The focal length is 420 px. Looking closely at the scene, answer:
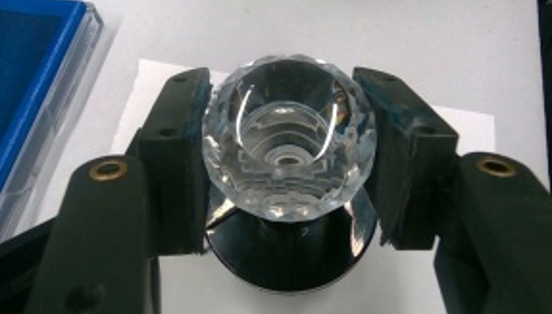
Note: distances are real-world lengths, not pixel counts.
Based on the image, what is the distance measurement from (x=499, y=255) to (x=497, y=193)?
1.4cm

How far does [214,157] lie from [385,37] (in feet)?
0.381

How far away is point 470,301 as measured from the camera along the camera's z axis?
0.074m

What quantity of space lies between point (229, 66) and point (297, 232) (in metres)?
0.090

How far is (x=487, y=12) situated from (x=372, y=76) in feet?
0.353

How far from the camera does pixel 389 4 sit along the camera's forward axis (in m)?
0.183

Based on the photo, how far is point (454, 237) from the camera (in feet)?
0.262

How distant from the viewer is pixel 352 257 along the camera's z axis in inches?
4.35

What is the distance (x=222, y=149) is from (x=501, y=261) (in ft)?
0.185

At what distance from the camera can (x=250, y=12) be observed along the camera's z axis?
184 millimetres

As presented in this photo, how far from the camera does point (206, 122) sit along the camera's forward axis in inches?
3.73

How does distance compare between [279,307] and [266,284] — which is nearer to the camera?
[266,284]

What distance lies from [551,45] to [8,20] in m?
0.305

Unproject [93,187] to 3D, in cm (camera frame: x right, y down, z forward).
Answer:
(-3.2, 0.5, 7.2)

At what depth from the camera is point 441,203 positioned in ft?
0.280

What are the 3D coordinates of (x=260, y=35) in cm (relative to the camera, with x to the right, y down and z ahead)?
(-0.7, -5.3, 17.9)

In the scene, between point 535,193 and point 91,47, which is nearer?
point 535,193

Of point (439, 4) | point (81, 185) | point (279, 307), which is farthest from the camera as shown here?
point (439, 4)

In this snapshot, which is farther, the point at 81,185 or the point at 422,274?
the point at 422,274

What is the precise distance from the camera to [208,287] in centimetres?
14.3

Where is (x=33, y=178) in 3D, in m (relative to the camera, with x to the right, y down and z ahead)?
(-0.092, 0.008, 0.156)

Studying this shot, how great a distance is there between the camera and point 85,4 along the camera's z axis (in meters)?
0.171

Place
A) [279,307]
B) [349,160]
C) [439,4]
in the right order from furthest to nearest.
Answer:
[439,4]
[279,307]
[349,160]
